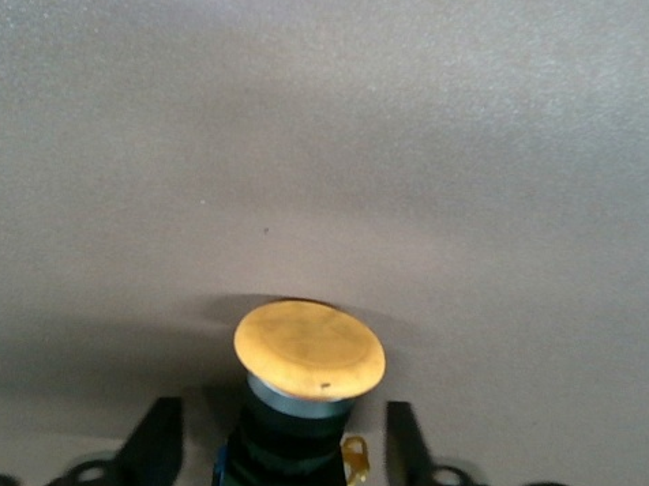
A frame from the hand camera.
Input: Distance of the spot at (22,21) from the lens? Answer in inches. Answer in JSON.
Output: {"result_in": 4.8}
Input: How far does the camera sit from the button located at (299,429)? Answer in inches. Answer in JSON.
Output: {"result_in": 4.9}
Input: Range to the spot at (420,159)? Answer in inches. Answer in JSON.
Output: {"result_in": 5.6}
